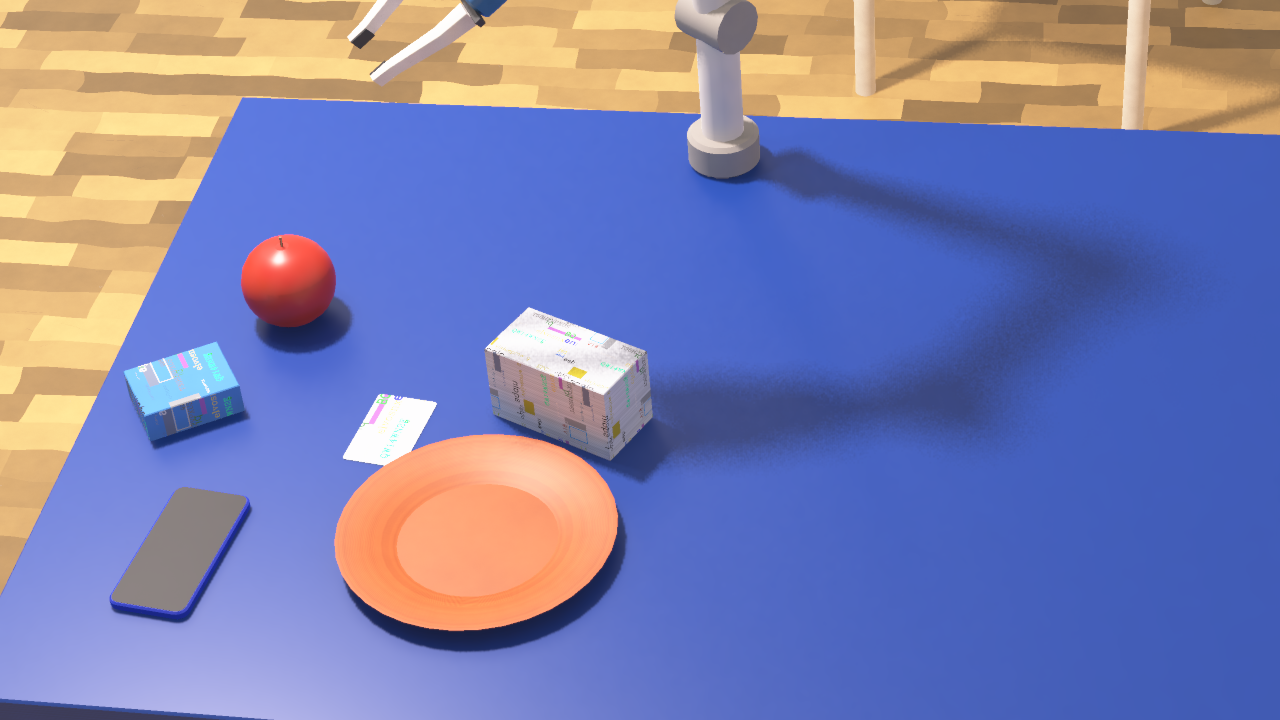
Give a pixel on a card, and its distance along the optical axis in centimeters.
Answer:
(389,429), 226.4 centimeters

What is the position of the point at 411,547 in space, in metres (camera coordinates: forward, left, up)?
(2.145, 0.184, -0.151)

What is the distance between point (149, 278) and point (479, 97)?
1.840ft

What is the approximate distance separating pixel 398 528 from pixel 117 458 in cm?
27.1

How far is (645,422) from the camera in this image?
2.25 meters

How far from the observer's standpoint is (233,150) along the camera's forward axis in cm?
260.3

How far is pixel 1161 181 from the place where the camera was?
2.46 m

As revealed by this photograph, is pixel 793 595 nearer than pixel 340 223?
Yes

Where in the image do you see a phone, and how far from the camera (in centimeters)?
(180, 553), 215.2 centimeters

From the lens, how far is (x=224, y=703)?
2032mm

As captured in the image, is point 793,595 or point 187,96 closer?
point 793,595

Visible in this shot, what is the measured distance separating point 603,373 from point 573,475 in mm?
87

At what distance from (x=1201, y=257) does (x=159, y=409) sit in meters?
0.92

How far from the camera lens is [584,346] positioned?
7.272 ft

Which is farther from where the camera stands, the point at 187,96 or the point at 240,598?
the point at 187,96

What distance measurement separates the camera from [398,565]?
212.9 cm

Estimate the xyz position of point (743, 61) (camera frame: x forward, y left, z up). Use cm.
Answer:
(377.2, -14.7, 42.3)

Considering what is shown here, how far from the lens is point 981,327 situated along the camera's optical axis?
7.596 feet

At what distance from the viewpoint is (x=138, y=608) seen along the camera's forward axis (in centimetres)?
210.9
